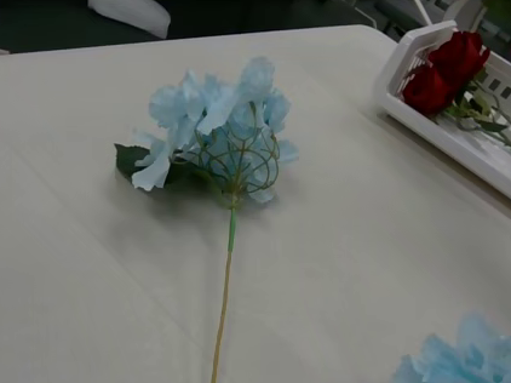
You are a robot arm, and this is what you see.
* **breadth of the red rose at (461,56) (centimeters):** 6.7
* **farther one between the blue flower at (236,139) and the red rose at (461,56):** red rose
